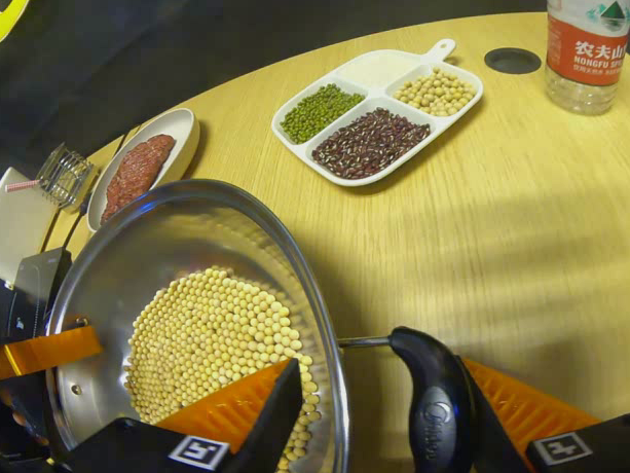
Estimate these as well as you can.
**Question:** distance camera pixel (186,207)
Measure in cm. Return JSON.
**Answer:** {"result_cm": 20.5}

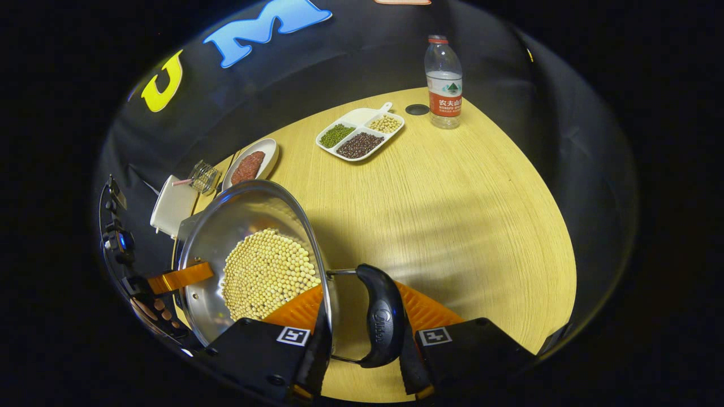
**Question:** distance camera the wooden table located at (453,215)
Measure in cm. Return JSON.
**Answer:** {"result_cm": 21.0}

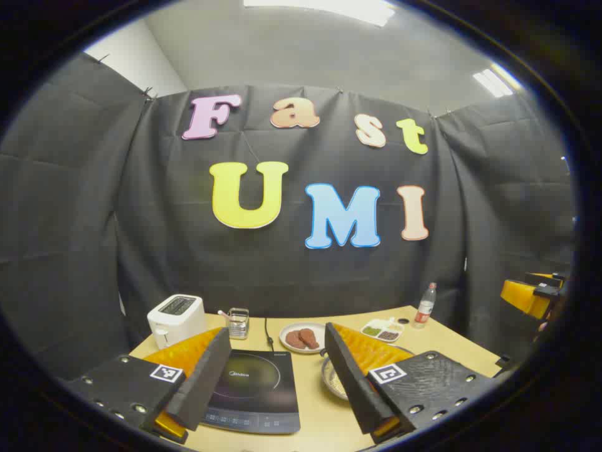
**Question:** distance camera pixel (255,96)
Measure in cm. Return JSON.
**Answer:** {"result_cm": 66.8}

